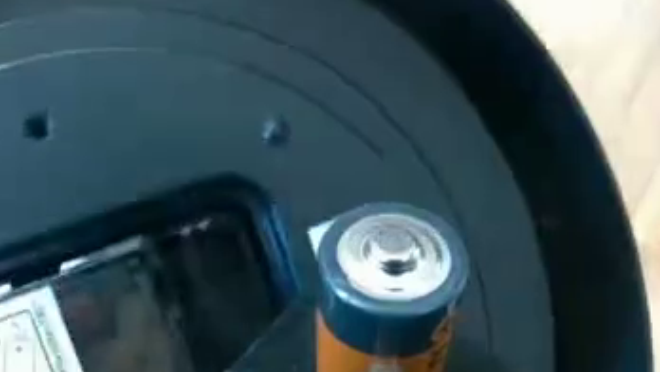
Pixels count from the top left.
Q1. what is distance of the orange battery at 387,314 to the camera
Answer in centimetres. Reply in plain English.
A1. The orange battery at 387,314 sits 6.2 centimetres from the camera.

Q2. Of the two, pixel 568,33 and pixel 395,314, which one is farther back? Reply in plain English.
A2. Looking at pixel 568,33 and pixel 395,314, the one further back is pixel 568,33.

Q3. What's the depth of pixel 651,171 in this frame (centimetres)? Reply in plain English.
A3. The camera is separated from pixel 651,171 by 17.3 centimetres.

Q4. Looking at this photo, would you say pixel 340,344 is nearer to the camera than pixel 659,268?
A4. yes

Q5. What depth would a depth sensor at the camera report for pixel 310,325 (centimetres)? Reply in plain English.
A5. The depth at pixel 310,325 is 8.8 centimetres.

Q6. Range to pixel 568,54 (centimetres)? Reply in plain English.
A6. The range from the camera to pixel 568,54 is 16.7 centimetres.

